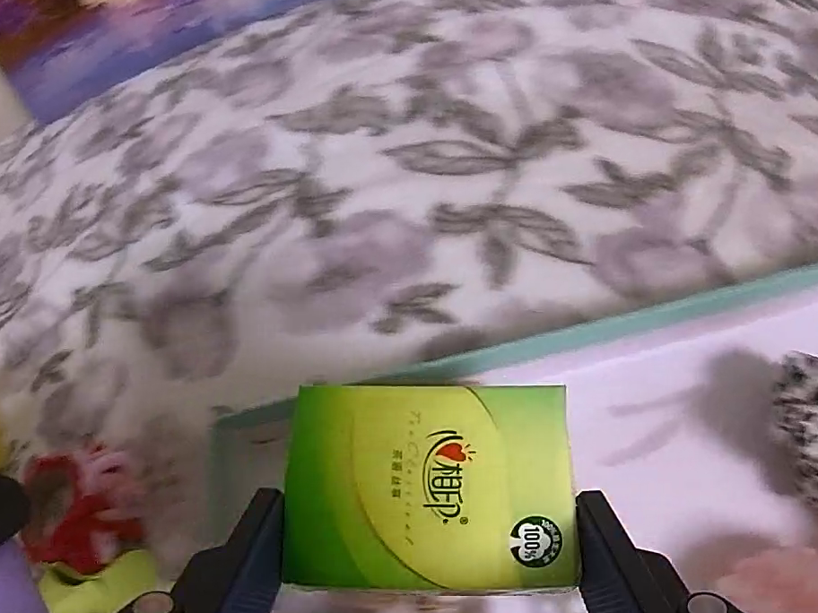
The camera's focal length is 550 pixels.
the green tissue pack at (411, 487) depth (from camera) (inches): 4.5
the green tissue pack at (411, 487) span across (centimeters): 6.2
